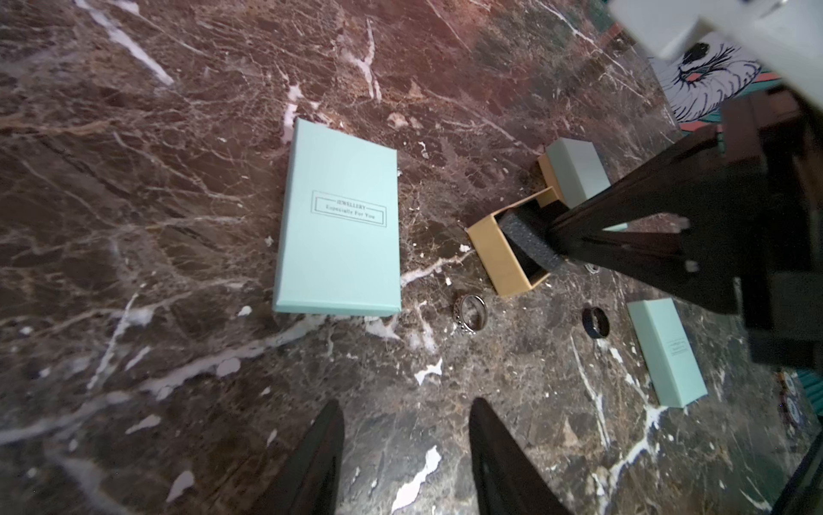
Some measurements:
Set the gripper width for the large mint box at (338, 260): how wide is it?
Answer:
I'd put it at 5.1 cm.
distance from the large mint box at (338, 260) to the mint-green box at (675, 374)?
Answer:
The distance is about 29.1 cm.
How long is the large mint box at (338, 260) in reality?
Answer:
It comes to about 8.0 cm.
